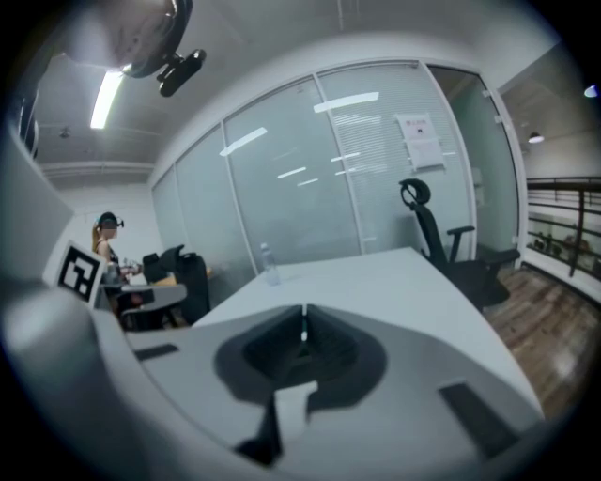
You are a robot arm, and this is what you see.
### Need depth of the spot at column 232, row 272 from the camera. Reply in plain English.
Measured from the camera, the spot at column 232, row 272 is 1.62 m away.

### Need depth of the spot at column 288, row 256 from the camera. Reply in plain English.
Measured from the camera, the spot at column 288, row 256 is 1.33 m away.

### Need depth of the spot at column 201, row 193 from the camera. Reply in plain English.
Measured from the camera, the spot at column 201, row 193 is 1.52 m away.

### Need depth of the spot at column 383, row 298 from the camera. Reply in plain English.
Measured from the camera, the spot at column 383, row 298 is 0.42 m away.

### Need depth of the spot at column 243, row 281 from the camera. Reply in plain English.
Measured from the camera, the spot at column 243, row 281 is 1.59 m away.

